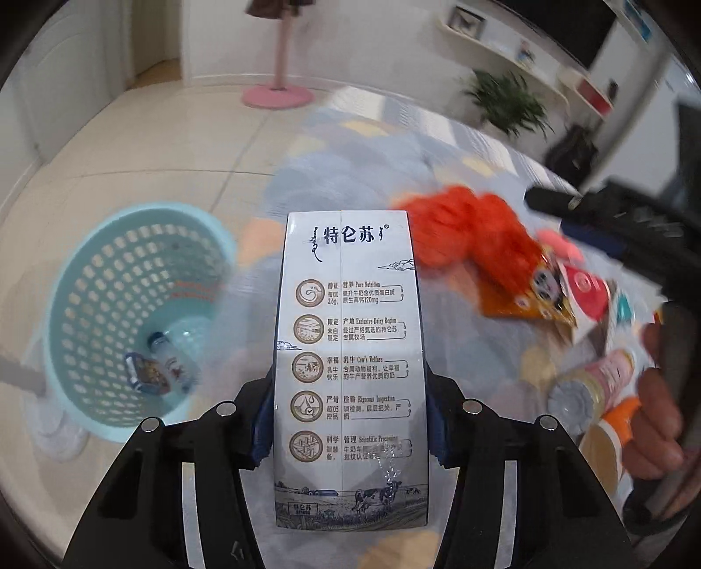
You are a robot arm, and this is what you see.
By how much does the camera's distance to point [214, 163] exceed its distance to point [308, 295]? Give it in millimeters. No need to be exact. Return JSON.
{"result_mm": 667}
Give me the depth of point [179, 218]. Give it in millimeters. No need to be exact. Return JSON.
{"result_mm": 260}
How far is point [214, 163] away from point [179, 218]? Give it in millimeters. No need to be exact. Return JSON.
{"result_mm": 680}
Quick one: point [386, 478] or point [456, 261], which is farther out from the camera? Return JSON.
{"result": "point [456, 261]"}
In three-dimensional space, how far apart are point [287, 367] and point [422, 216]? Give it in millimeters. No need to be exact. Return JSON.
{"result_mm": 143}
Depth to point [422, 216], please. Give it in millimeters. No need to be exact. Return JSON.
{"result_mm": 185}
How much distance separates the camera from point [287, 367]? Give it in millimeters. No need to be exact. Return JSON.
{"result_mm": 95}
